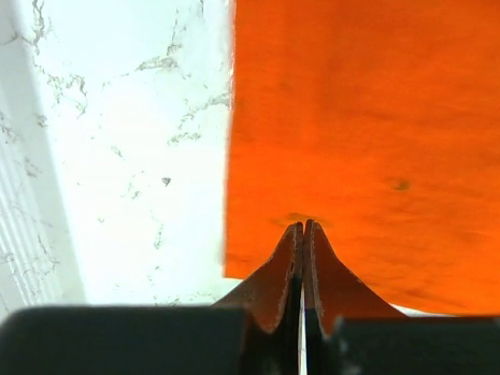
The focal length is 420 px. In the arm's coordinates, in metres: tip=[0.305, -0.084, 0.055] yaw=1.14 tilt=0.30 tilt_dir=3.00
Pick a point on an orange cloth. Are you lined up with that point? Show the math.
Orange cloth: pixel (442, 76)
Where the gripper would land: (313, 165)
Error right in the picture: about 0.048 m
Error up in the picture: about 0.043 m
Picture right, in the arm's axes = (cos(yaw), sin(yaw)) = (cos(1.14), sin(1.14)) = (0.418, 0.909)
Picture up, in the arm's axes = (-sin(yaw), cos(yaw)) = (-0.909, 0.418)
Move = error right * picture right + error up * picture up = 0.048 * (0.418, 0.909) + 0.043 * (-0.909, 0.418) = (-0.019, 0.062) m
New position = tip + move = (0.305, -0.084) + (-0.019, 0.062) = (0.286, -0.022) m
Length of the move = sqrt((-0.019)^2 + 0.062^2) = 0.065 m
Lined up (within 0.02 m)? 0.065 >= 0.02, so no
